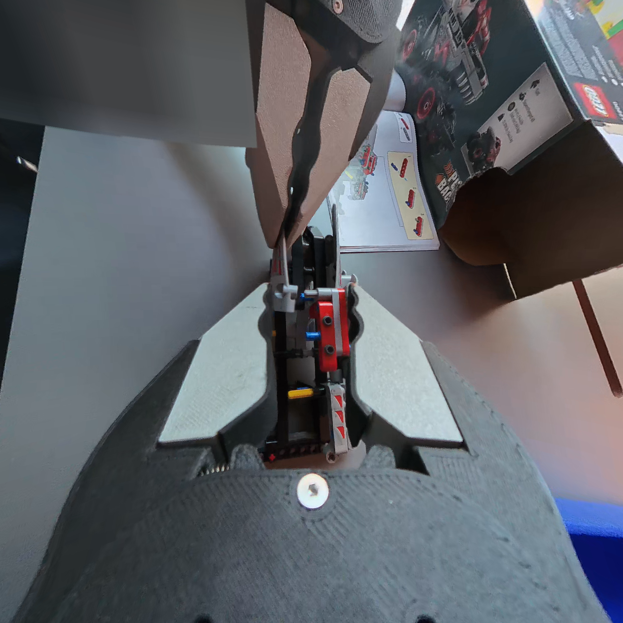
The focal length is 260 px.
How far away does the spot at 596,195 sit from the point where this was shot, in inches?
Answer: Approx. 9.0 in
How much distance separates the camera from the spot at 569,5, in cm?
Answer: Approx. 22.1 cm
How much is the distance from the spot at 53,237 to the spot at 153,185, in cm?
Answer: Approx. 8.7 cm
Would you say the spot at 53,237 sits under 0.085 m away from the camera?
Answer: No
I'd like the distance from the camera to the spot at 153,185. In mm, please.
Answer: Approx. 236 mm
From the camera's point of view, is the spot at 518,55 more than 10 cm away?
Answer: Yes
